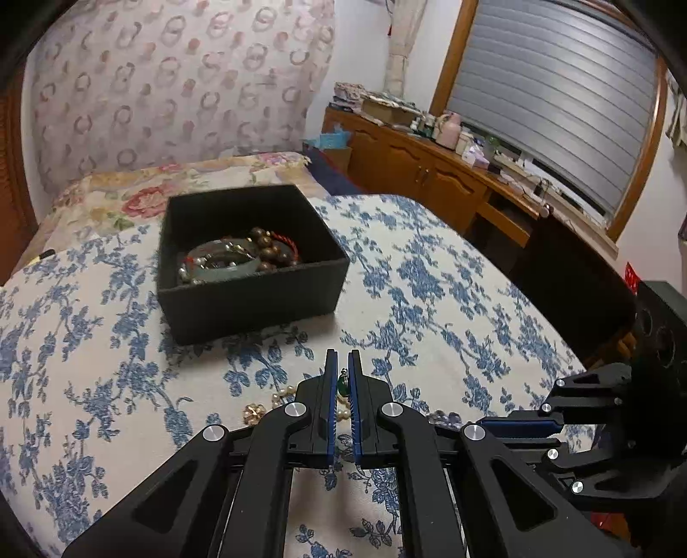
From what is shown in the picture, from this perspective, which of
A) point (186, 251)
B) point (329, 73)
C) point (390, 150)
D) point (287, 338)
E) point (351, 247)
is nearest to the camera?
point (287, 338)

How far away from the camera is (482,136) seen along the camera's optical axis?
136.6 cm

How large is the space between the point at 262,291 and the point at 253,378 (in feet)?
0.191

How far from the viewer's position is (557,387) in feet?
0.423

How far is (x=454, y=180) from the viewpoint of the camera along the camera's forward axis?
1.203 meters

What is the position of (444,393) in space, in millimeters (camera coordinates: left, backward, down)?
(-78, -184, 79)

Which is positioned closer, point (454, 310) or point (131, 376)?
point (131, 376)

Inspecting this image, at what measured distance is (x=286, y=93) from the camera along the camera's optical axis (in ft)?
5.067

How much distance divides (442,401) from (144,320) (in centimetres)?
24.1

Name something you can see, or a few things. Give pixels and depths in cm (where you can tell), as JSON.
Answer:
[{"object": "black box", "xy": [253, 295], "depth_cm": 16.0}, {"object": "jade bangle", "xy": [223, 262]}, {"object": "wooden dresser", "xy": [434, 171], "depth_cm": 128.8}, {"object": "green pendant", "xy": [342, 385]}]

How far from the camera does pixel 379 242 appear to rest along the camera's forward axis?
1.021 feet

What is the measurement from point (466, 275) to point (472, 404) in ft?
0.584

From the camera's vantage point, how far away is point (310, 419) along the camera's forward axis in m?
0.076

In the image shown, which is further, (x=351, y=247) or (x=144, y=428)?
(x=351, y=247)

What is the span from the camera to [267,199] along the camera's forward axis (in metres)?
0.243

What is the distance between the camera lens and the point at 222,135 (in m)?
1.551

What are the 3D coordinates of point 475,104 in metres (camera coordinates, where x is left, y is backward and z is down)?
(-0.906, -1.302, -1.286)

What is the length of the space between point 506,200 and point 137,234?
140.7 centimetres
